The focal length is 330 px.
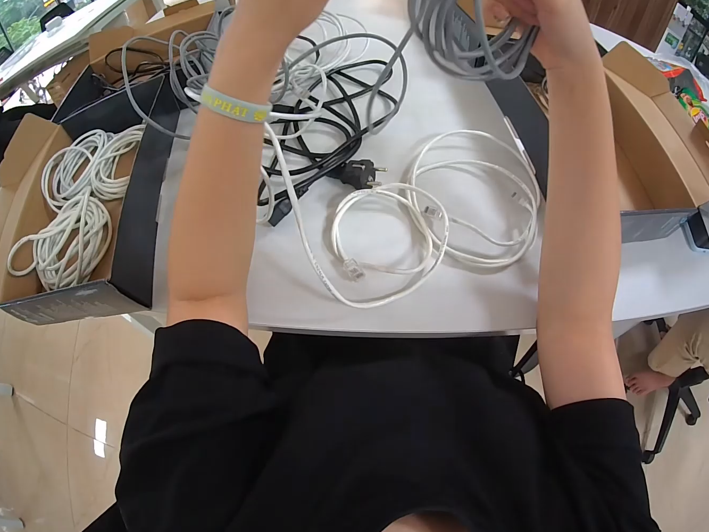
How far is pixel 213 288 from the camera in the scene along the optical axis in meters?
0.24

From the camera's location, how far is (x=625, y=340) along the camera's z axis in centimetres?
89.8

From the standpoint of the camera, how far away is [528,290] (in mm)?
304

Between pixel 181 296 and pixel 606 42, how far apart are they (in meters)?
0.81

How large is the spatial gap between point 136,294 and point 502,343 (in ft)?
1.38

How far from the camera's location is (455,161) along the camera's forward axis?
36.9 centimetres

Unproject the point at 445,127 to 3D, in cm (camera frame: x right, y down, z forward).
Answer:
(12.3, -18.5, 40.0)

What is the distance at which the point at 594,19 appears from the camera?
958 millimetres

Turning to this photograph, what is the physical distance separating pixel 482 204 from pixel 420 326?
165mm

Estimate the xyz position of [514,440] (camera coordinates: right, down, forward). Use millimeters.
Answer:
(117, 132, 198)

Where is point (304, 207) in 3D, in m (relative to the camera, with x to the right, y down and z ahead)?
(-0.054, -0.063, 0.348)

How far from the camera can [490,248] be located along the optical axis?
0.33 m

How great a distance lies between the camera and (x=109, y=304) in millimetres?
258

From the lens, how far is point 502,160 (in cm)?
37.2

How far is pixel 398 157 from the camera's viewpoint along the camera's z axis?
379 mm

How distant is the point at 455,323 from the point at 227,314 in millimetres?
201
